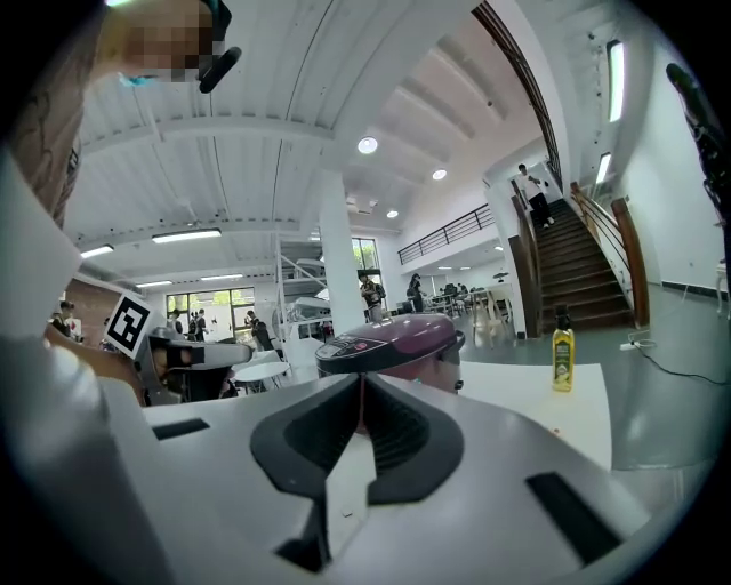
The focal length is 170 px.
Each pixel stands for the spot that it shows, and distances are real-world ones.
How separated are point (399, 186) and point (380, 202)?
3.632 ft

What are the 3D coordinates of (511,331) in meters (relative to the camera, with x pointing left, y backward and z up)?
(-2.288, -2.195, -0.665)

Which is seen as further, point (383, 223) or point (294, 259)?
point (383, 223)

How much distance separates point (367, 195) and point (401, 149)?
2371 mm

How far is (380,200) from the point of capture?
7446 mm

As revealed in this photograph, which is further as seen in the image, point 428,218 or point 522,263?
point 428,218

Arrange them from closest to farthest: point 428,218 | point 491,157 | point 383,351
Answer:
1. point 383,351
2. point 491,157
3. point 428,218

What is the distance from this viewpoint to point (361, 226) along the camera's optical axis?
24.354 feet

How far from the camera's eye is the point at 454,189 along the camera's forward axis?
238.01 inches

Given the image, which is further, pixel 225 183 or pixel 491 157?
pixel 491 157

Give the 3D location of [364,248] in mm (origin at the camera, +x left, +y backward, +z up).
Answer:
(10, -8189, 1982)

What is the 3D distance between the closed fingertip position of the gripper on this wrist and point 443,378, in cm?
29.2

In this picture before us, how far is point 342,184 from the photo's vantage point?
1785 millimetres

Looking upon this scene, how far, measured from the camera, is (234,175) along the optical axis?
164.5 cm

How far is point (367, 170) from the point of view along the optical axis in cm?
562.7

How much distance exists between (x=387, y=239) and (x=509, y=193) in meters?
5.679

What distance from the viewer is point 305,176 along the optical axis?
2.064m

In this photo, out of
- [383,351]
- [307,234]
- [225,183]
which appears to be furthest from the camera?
[307,234]

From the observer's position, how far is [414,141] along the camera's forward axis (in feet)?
15.542

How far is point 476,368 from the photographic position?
532 millimetres

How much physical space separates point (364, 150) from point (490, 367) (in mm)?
5284

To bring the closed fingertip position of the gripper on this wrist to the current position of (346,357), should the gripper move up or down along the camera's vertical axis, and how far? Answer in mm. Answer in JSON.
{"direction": "down", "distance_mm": 63}

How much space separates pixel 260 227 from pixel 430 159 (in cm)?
668.2

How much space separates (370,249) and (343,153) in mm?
6740

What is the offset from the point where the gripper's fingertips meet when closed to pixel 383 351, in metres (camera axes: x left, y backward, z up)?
(-0.037, -0.174, -0.051)

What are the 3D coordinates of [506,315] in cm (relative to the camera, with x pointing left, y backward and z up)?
(-288.5, -293.0, -53.9)

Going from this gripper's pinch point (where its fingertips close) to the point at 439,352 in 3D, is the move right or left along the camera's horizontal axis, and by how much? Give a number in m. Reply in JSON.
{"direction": "right", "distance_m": 0.153}
